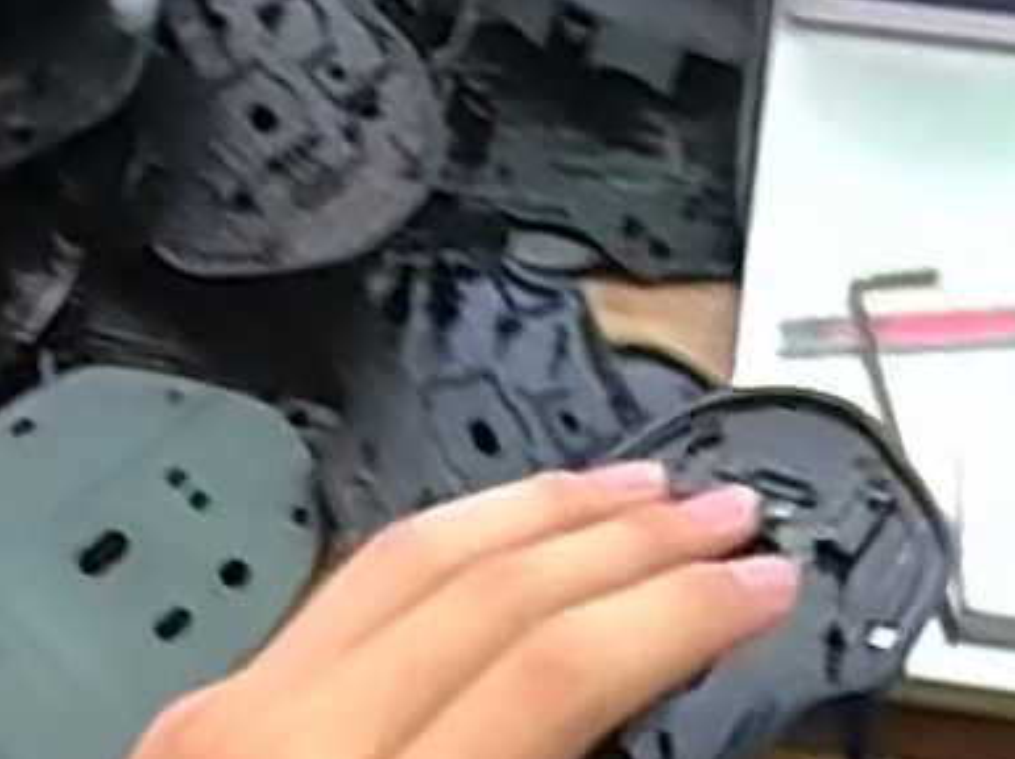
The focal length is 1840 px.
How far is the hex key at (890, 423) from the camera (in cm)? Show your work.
Opposite edges: (930, 267), (946, 635)
Actual size ≈ 8.1 cm
Size in pixels = √((946 - 930)² + (635 - 267)²) = 368 px
Distance from the camera = focal length × actual size / size in pixels = 1840 × 8.1 / 368 = 40.5 cm
